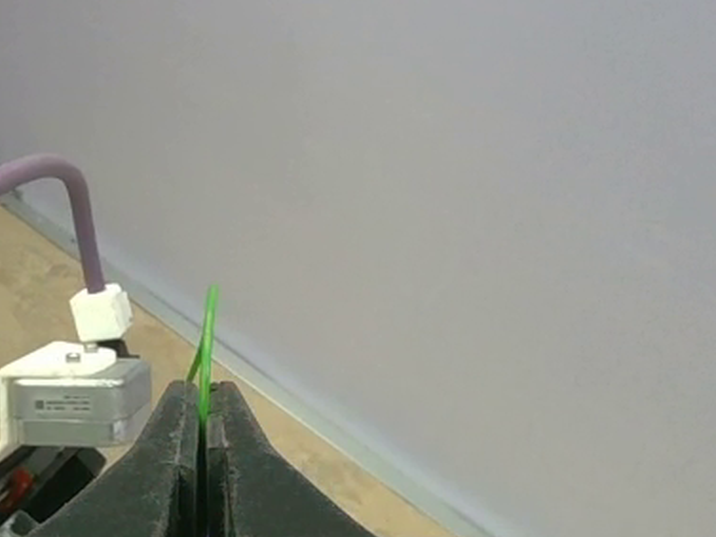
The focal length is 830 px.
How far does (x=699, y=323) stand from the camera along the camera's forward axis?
0.579 metres

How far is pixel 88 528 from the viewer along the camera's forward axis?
7.7cm

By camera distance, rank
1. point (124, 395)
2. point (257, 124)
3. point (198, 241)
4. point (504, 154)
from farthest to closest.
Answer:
1. point (198, 241)
2. point (257, 124)
3. point (504, 154)
4. point (124, 395)

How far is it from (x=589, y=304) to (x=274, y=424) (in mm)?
298

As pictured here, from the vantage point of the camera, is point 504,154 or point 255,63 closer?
point 504,154

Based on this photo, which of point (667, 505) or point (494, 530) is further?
point (494, 530)

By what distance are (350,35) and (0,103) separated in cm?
45.7

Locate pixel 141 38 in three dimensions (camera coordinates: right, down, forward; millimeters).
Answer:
(-195, -206, 729)

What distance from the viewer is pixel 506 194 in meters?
0.613

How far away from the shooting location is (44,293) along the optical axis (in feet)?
2.604

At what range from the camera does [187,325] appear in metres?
0.818

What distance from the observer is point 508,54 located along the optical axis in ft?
1.881

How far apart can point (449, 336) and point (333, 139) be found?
18.3 cm

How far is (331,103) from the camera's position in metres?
0.656

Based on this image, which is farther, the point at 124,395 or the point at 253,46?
the point at 253,46

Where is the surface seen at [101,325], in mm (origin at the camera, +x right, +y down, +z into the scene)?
(-95, 21, 294)

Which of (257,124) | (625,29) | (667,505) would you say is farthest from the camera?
(257,124)

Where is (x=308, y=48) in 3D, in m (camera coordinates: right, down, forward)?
(-0.041, -0.169, 0.647)

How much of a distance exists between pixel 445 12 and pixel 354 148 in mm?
127

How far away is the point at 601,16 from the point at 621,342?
221mm

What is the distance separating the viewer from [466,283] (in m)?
0.658

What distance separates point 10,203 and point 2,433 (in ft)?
2.288

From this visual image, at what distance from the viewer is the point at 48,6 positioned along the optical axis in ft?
2.538
